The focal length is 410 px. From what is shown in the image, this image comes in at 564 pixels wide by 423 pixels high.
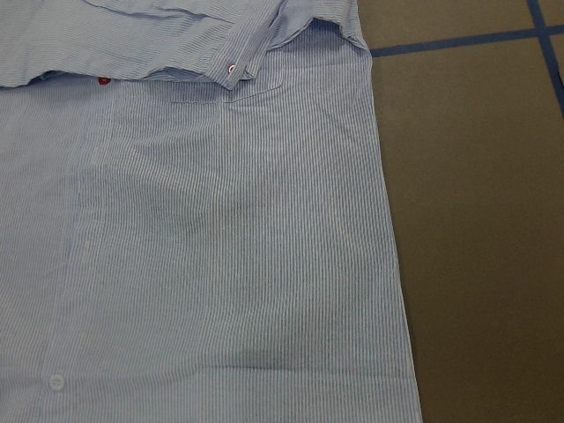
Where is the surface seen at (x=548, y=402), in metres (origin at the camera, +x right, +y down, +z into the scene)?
(0.182, 0.132, 0.278)

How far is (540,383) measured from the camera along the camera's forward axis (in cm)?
28.2

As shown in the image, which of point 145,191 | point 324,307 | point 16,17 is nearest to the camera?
point 324,307

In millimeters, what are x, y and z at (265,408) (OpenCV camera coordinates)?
(-13, 144, 297)

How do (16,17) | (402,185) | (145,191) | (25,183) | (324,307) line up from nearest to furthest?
(324,307) → (402,185) → (145,191) → (25,183) → (16,17)

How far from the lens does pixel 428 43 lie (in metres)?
0.38

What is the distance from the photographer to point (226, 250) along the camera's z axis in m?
0.34

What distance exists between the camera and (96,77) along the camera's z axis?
0.42 meters

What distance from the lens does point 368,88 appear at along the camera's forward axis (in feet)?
1.22

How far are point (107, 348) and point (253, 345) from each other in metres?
0.12

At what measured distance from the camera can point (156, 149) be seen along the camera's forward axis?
1.249 feet

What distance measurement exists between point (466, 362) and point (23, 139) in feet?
1.46

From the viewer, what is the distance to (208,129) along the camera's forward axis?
15.01 inches

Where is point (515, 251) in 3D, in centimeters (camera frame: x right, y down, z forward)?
(17.9, 3.2, 31.3)

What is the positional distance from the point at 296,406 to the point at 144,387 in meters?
0.12

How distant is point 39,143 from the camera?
40.2 centimetres

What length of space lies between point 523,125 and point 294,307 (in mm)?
246

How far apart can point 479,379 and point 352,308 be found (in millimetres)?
99

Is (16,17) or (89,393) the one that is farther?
(16,17)

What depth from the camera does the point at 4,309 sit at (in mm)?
349

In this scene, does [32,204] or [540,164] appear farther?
[32,204]

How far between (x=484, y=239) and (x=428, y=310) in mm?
72

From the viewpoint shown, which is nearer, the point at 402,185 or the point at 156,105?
the point at 402,185
